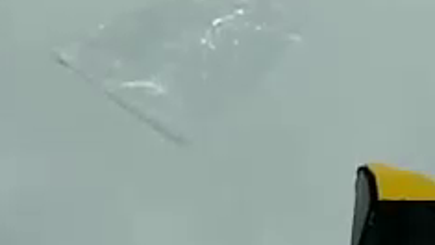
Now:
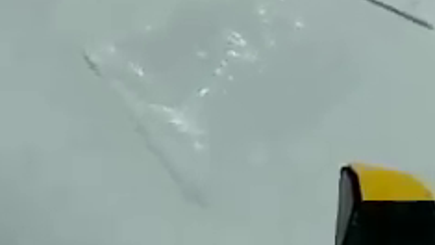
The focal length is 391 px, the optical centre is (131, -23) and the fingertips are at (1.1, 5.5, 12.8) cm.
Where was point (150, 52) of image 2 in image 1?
[116, 44]
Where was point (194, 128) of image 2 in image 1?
[171, 93]
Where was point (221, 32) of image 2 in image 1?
[176, 18]
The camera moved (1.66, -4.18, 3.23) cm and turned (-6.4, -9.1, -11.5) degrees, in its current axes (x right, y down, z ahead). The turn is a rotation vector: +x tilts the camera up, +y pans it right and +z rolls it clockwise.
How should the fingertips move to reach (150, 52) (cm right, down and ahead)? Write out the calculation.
Match in image 1: (116, 44)
Lens distortion: small
Without the rotation = (116, 44) rotated by (6.4, 9.1, 11.5) degrees = (169, 2)
Disparity in y = 2 - 52 = -50 px
Pixels from centre = 2 - (-23) = 25 px
Depth = (focal length · move down - pixels from centre · move ahead) / disparity = (391 · (-4.18) - 25 · 3.23) / (-50) = (-1634.38 - 80.75) / (-50) = -1715.13 / (-50) = 34.3 cm
Right of the camera = (x - centre x) · depth / focal length = (150 - 131) · 34.3 / 391 = 1.7 cm
Down from the camera = (y - centre y) · depth / focal length = (52 - (-23)) · 34.3 / 391 = 6.6 cm
From the fingertips = (right, down, depth) - fingertips = (1.7, 6.6, 34.3) - (1.1, 5.5, 12.8) = (0.6, 1.1, 21.5) cm
Between the fingers? no
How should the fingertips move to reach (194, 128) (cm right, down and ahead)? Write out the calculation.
Match in image 1: (171, 93)
Lens distortion: too large to triangulate
Depth ≈ 26.3 cm
Right of the camera ≈ 4.5 cm
Down from the camera ≈ 10.8 cm
From the fingertips = (right, down, depth) - fingertips = (4.5, 10.8, 26.3) - (1.1, 5.5, 12.8) = (3.4, 5.3, 13.5) cm
Between the fingers? no
